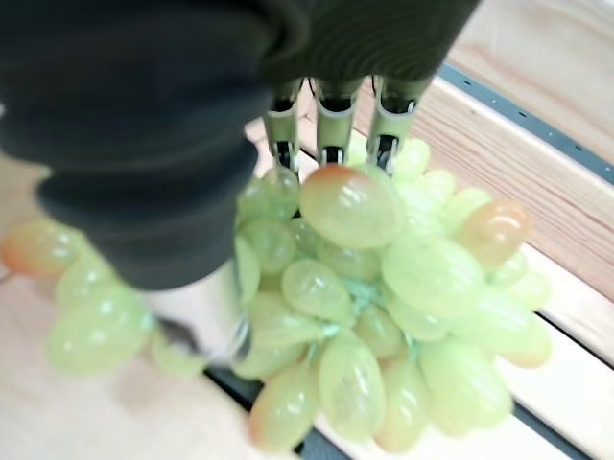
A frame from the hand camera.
Q: I need the actual distance from pixel column 28, row 400 to pixel column 261, row 247, not the on-screen one. Measure in inches. No need to be exact.
A: 5 inches
Q: What's the z-distance of pixel column 261, row 247 from the camera? Measure in inches. No need to be exact.
A: 5 inches
Q: Please tell me the depth of pixel column 394, row 246 as seen from the camera. Measure in inches. No need to be exact.
A: 4 inches
Q: From pixel column 527, row 272, how far is pixel column 346, row 330? Measure in inches. No need to be exact.
A: 3 inches
Q: Depth estimate for pixel column 346, row 330, please. Measure in inches. No need to be exact.
A: 5 inches
Q: Given pixel column 300, row 56 and pixel column 318, row 131, return the one closer to the camera.
A: pixel column 300, row 56
Q: Tell me the distance from the camera to pixel column 527, row 272. Measure in inches. No need to be exact.
A: 5 inches
